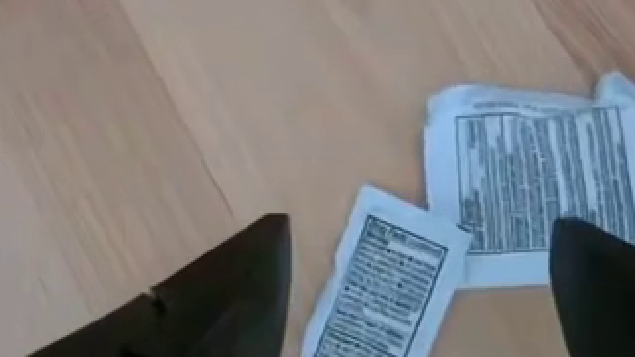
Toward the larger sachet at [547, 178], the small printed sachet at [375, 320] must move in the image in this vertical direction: up.
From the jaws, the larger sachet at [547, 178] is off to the right as seen in the photo.
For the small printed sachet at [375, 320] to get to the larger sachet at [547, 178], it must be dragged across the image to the right.
